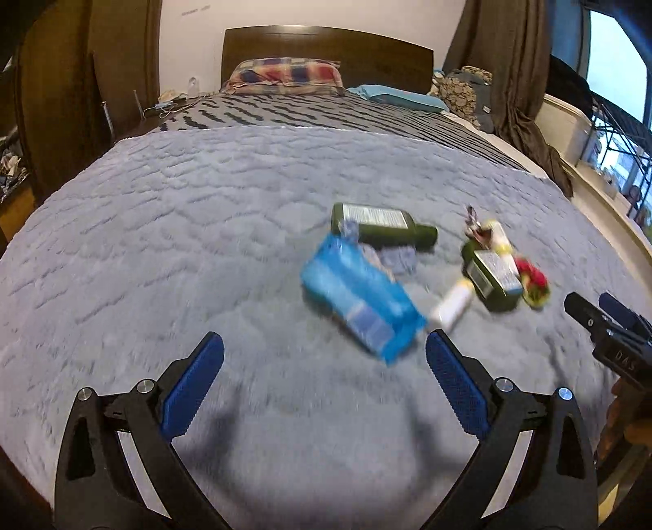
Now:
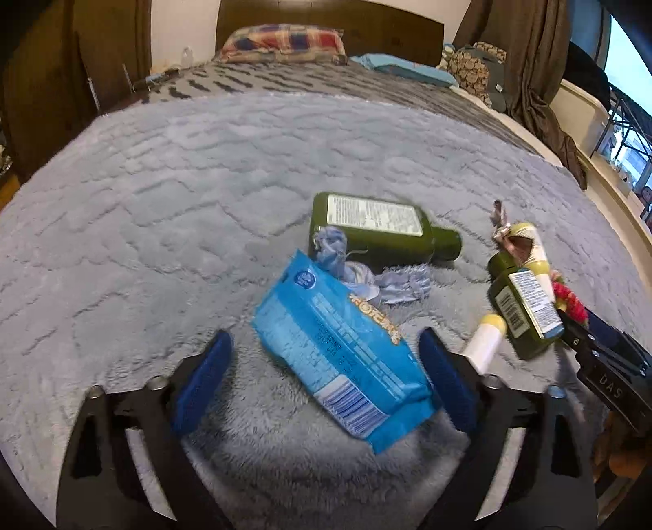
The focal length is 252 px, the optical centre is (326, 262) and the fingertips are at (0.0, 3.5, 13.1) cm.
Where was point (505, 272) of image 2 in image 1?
[472, 252]
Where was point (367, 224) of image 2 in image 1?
[370, 221]
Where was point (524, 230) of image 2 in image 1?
[491, 225]
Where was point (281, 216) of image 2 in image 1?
[308, 221]
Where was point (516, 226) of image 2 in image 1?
[485, 223]
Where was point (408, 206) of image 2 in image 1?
[398, 211]
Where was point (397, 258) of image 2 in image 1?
[391, 243]
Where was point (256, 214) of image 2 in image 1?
[290, 219]
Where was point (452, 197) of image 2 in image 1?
[434, 207]
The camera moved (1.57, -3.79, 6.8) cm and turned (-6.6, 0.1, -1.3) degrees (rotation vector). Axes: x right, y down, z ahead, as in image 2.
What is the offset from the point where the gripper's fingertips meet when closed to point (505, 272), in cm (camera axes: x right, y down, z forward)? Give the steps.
Same point in image 1: (472, 252)
Lens distortion: large, but it mostly cancels out here
With the camera's turn undone = (472, 252) rotated by (6.6, -0.1, 1.3) degrees = (473, 226)
Parallax in y = 226 − 272 = -46 px
Pixels from centre = 226 − 262 = -36 px
Depth = (focal length × move down − pixels from centre × move ahead) / parallax = (252 × (-3.79) − (-36) × 6.8) / (-46) = (-955.08 − (-244.8)) / (-46) = -710.28 / (-46) = 15.4 cm
Right of the camera ≈ 13.5 cm
Down from the camera ≈ 0.8 cm
From the fingertips = (right, down, depth) − fingertips = (13.5, 0.8, 15.4) − (0.0, 3.5, 13.1) = (13.5, -2.7, 2.3) cm
Is that point where the fingertips would close? no
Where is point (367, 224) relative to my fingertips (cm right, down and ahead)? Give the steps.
Same point in image 1: (370, 221)
Lens distortion: small
With the camera's turn undone = (370, 221) rotated by (6.6, -0.1, 1.3) degrees = (372, 192)
Parallax in y = 192 − 224 = -32 px
Pixels from centre = 192 − 262 = -70 px
Depth = (focal length × move down − pixels from centre × move ahead) / parallax = (252 × (-3.79) − (-70) × 6.8) / (-32) = (-955.08 − (-476)) / (-32) = -479.08 / (-32) = 15.0 cm
Right of the camera = (x − centre x) × depth / focal length = (367 − 326) × 15.0 / 252 = 2.4 cm
Down from the camera = (y − centre y) × depth / focal length = (224 − 262) × 15.0 / 252 = -2.3 cm
From the fingertips = (right, down, depth) − fingertips = (2.4, -2.3, 15.0) − (0.0, 3.5, 13.1) = (2.4, -5.8, 1.9) cm
Is that point where the fingertips would close? no
